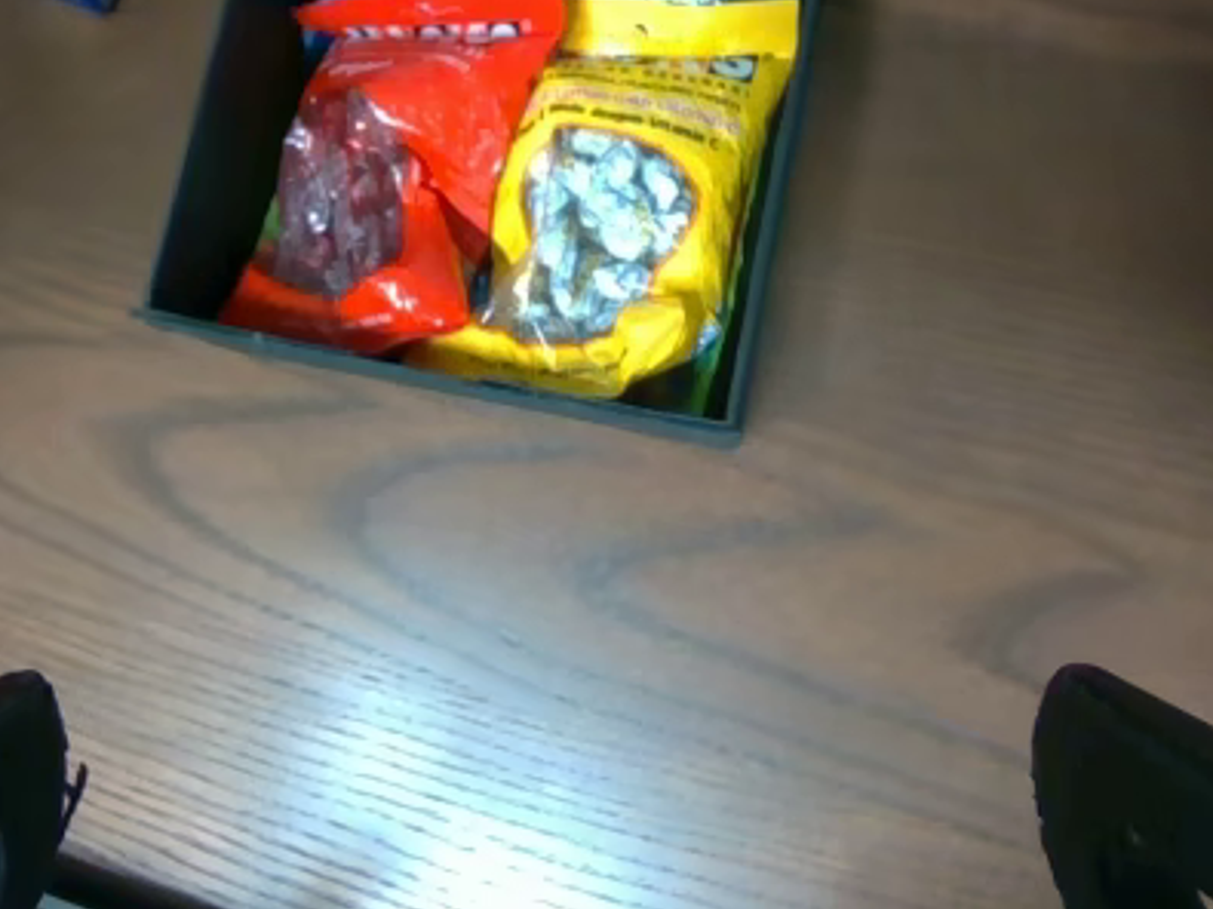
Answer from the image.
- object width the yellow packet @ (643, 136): 8.1cm
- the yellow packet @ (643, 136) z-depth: 32.0cm
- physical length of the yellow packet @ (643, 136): 14.1cm
